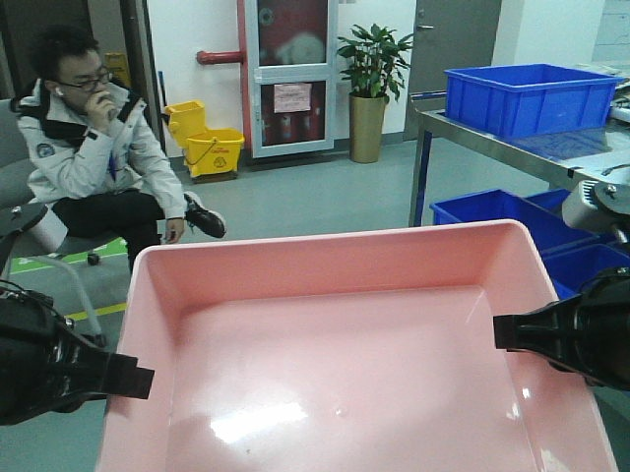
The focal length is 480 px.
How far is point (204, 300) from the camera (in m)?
0.472
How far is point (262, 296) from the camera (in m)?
0.473
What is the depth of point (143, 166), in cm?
194.5
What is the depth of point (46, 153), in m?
1.653
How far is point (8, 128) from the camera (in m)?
1.975
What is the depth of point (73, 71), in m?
1.542
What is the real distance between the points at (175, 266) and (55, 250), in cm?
13.5
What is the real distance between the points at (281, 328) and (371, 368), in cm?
9.2
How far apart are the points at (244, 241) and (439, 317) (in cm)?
20.1
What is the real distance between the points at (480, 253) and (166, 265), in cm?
27.7
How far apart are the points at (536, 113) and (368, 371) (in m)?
1.395
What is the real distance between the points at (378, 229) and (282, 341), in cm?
14.4
